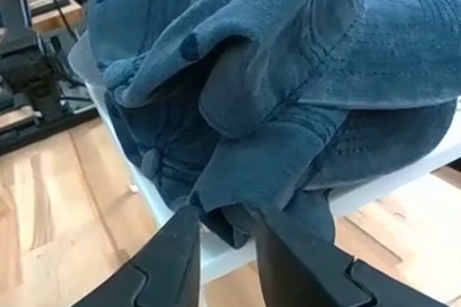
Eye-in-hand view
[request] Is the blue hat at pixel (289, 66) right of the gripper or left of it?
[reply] Right.
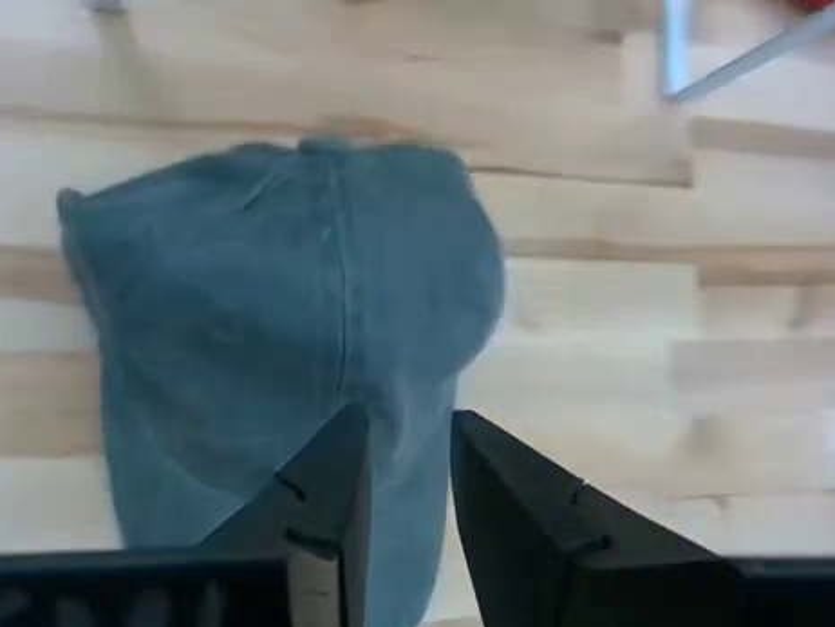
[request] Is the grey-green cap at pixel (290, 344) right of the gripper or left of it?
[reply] Left.
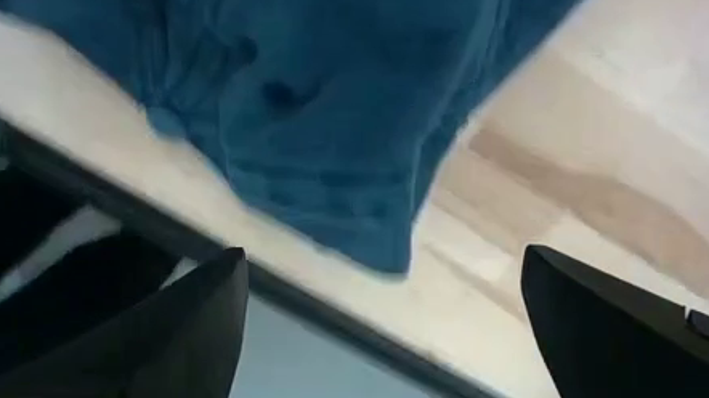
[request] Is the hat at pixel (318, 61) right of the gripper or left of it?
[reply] Left.
